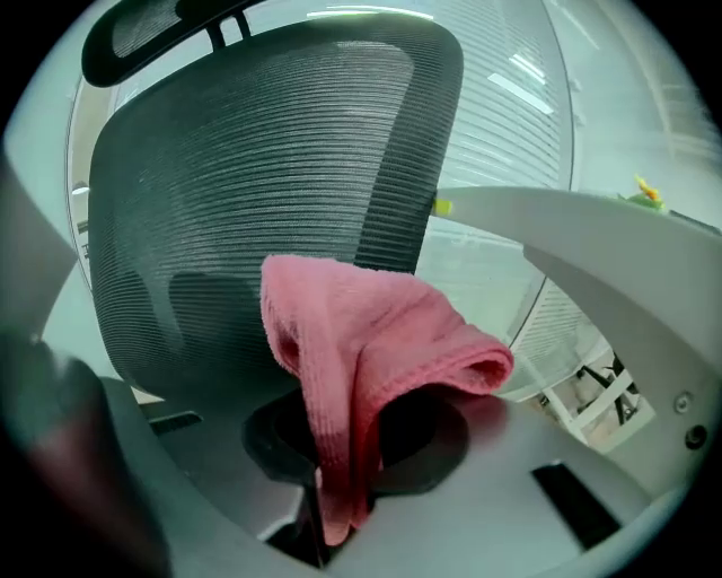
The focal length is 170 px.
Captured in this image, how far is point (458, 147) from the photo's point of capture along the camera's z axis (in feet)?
0.62

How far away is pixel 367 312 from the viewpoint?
0.08 metres

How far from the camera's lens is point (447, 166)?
0.20 metres

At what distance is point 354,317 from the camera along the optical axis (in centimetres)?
8.3

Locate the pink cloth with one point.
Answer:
(372,340)
